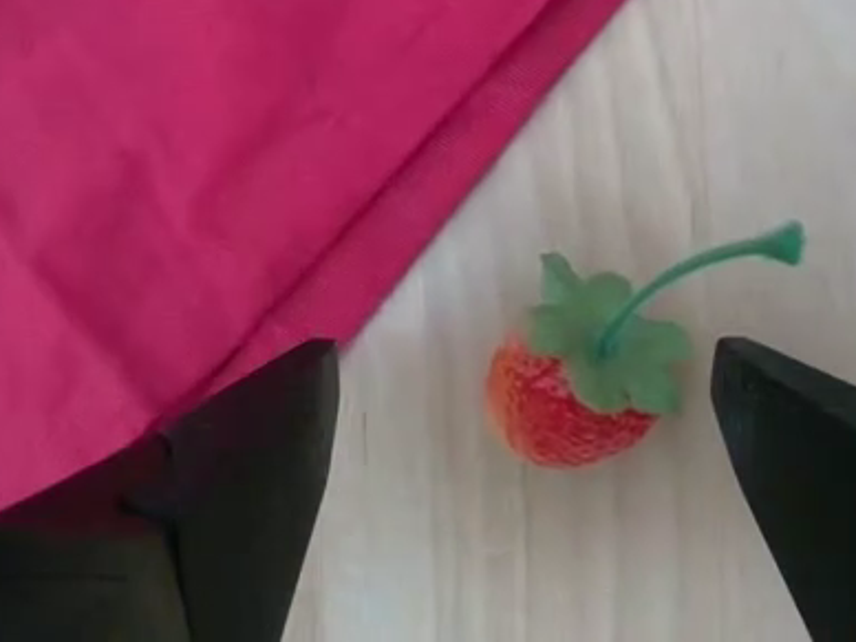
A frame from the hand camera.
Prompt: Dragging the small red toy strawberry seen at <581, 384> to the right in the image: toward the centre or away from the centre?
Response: away from the centre

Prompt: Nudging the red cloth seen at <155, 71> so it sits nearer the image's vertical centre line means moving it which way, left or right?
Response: right

